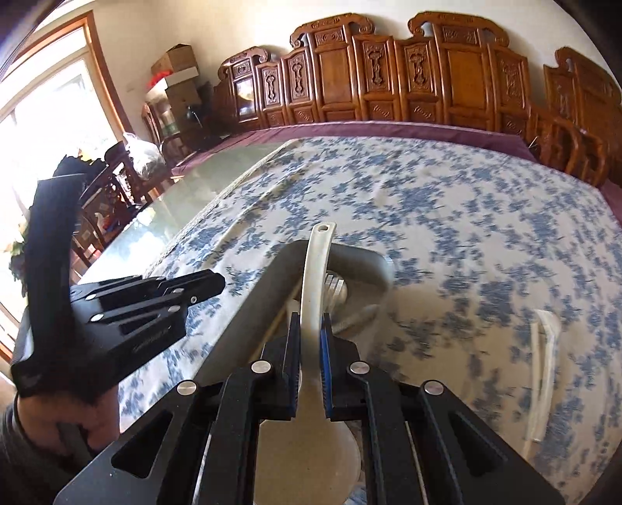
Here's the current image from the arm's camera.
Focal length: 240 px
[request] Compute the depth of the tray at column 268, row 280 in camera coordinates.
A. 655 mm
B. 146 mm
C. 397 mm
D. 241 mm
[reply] D
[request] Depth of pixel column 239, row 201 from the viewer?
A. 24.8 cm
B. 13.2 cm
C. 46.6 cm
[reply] C
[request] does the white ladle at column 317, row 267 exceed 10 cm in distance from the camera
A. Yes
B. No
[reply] A
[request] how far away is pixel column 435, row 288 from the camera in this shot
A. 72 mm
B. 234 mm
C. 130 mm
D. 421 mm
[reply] B
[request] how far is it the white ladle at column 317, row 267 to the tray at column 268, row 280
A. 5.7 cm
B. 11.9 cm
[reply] B
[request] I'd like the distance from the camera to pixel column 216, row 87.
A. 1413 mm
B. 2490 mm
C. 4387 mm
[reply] A
